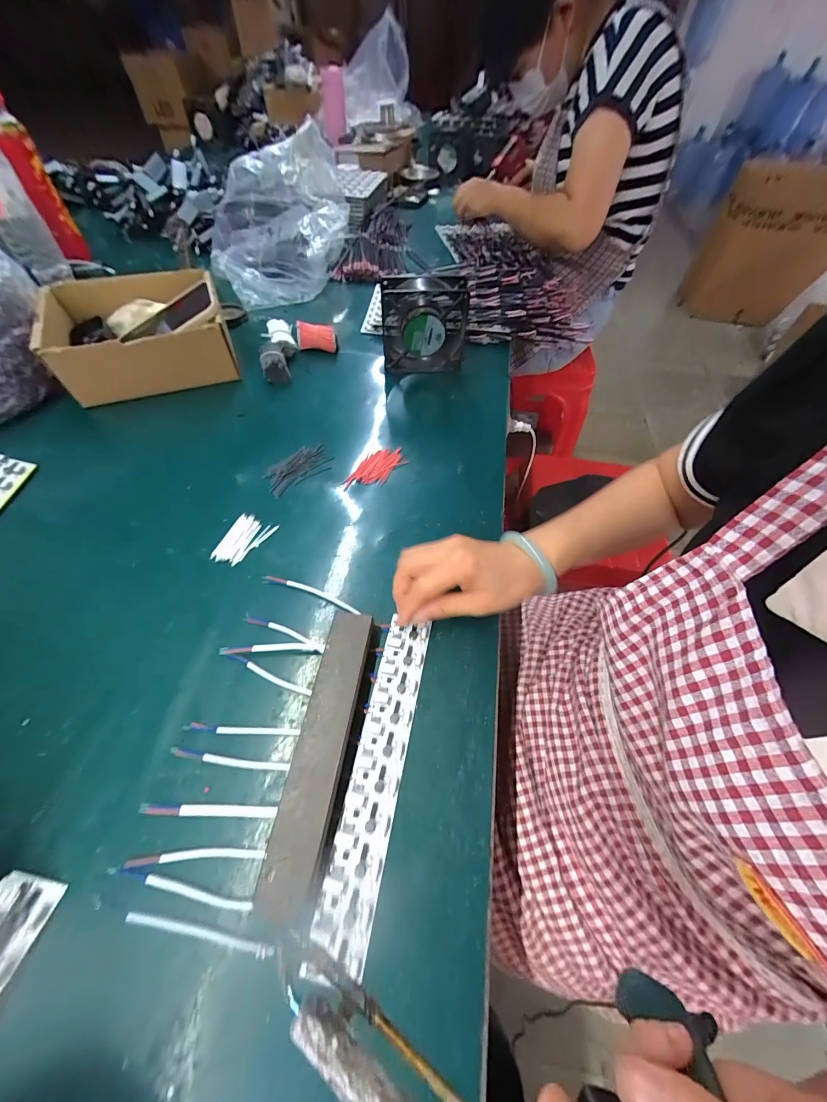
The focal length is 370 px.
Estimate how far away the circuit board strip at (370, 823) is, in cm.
29.1
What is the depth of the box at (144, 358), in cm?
53.4
